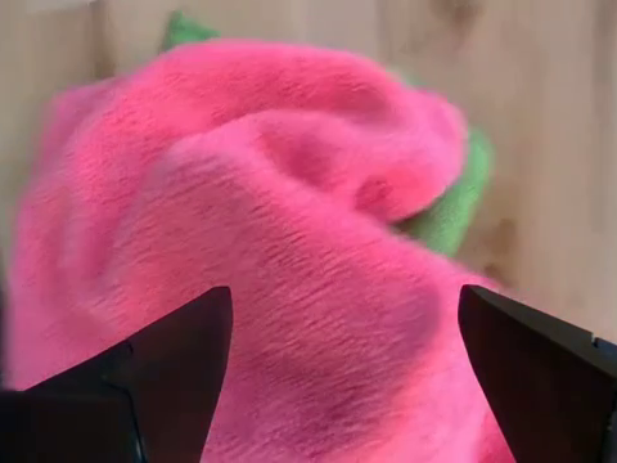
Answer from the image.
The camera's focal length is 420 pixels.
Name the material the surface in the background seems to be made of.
Light-coloured wood
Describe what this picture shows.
A crumpled, fuzzy pink cloth lies over something green on a light wooden surface, with two dark gripper fingers at the bottom of the view.
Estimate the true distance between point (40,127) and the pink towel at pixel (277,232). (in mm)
169
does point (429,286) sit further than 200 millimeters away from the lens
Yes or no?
No.
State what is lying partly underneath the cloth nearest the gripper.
A green fabric item is partly underneath the pink cloth.
